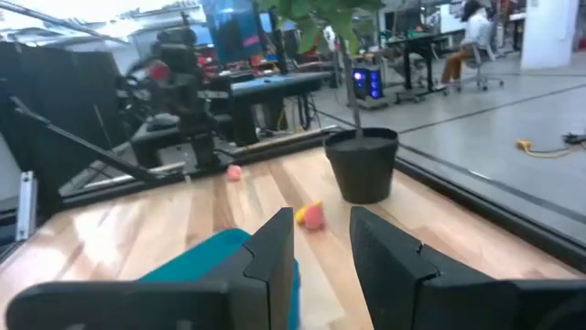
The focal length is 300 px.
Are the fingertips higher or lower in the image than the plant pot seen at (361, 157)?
lower

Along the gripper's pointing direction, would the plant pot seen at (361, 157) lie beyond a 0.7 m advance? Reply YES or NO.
NO

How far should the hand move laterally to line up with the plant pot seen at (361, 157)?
right 0.088 m

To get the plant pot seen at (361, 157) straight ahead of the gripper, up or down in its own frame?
down

